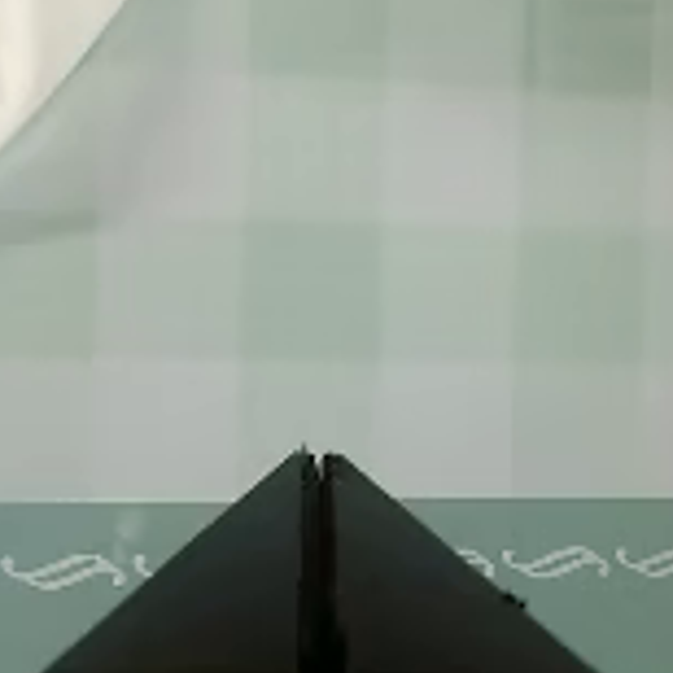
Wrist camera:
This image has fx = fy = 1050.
> How far is the spot at pixel (72,58) from where the picture was taken? A rough figure will do.
The camera is 11 in from the spot at pixel (72,58).
> how far is it the spot at pixel (2,58) to the spot at pixel (443,474)
A rough figure will do.
Looks like 6 in.
> Less than 9 in from the camera: is that where the spot at pixel (456,260) is?
No
> Distance of the spot at pixel (63,404) from the lens? A rough figure will do.
I'd estimate 11 in.
> Camera distance of the spot at pixel (417,426)? A rough figure will do.
The spot at pixel (417,426) sits about 12 in away.
> Estimate how far from the lens the spot at pixel (2,58) is. A rough figure will do.
Roughly 11 in from the viewpoint.
